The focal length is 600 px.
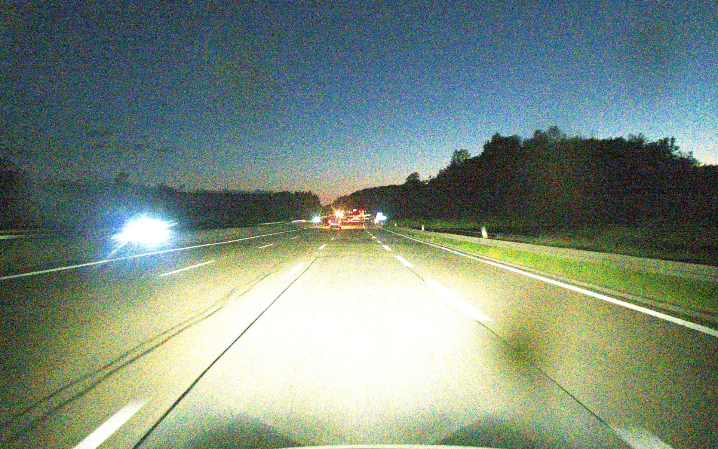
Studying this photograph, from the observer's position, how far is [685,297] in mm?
11483

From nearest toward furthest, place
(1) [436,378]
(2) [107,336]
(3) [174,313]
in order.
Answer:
(1) [436,378] → (2) [107,336] → (3) [174,313]

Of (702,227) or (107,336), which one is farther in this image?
(702,227)

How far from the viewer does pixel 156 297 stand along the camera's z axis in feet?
40.8

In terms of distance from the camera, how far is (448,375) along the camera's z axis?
20.6 ft

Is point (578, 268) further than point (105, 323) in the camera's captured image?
Yes

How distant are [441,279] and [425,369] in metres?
10.6

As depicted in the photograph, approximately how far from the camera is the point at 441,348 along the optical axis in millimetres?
7579

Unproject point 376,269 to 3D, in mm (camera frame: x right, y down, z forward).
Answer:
(389, 1555, 20179)

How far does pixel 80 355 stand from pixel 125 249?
23094 millimetres

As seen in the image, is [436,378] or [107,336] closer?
[436,378]

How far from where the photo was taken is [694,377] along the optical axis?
6331mm

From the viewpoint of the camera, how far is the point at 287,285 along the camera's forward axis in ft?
48.7

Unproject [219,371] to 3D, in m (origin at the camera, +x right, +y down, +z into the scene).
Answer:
(-1.51, 1.49, 6.28)

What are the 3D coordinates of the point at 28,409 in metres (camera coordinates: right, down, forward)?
(-2.81, 1.50, 5.04)

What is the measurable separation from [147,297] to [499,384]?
8734mm

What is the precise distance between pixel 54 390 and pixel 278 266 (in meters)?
15.5

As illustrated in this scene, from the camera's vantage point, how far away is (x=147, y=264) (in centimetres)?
2132

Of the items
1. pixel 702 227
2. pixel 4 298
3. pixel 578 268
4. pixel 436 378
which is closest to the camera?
pixel 436 378

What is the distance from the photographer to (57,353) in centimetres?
709

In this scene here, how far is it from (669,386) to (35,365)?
638 centimetres

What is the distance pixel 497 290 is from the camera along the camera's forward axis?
14.4 metres

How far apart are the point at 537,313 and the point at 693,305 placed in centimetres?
305
